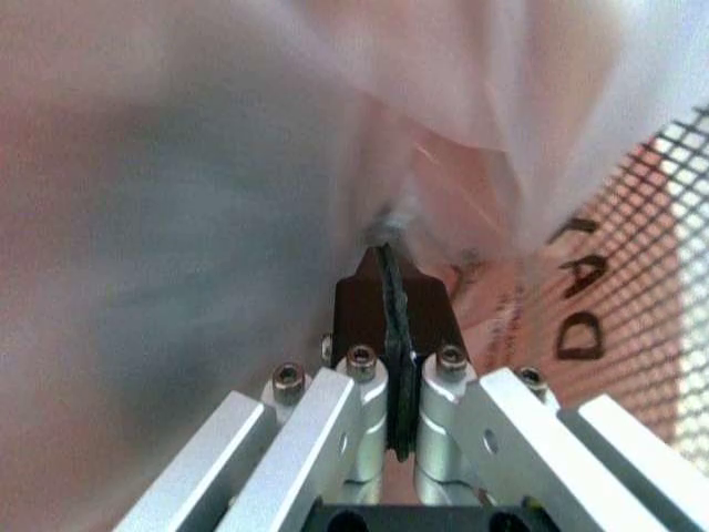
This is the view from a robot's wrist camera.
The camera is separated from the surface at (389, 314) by 11 cm.
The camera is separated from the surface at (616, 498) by 6 cm.
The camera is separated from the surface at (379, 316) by 11 cm.
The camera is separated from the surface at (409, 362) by 10 cm.
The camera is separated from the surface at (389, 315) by 11 cm.
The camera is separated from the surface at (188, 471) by 6 cm.
